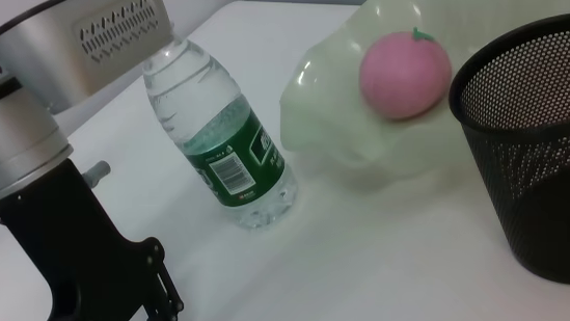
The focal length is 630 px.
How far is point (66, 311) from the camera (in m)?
0.332
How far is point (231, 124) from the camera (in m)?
0.425
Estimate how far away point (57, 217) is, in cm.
32.0
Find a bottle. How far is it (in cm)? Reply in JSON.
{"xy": [221, 142], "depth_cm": 42.7}
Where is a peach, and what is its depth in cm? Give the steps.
Location: (405, 75)
Endpoints: (362, 95), (446, 54)
Size in the image = √((446 − 362)² + (95 − 54)²) = 93 px
Actual size ≈ 6.5 cm
Depth = focal length × actual size / size in the image = 630 × 6.5 / 93 = 44.0 cm
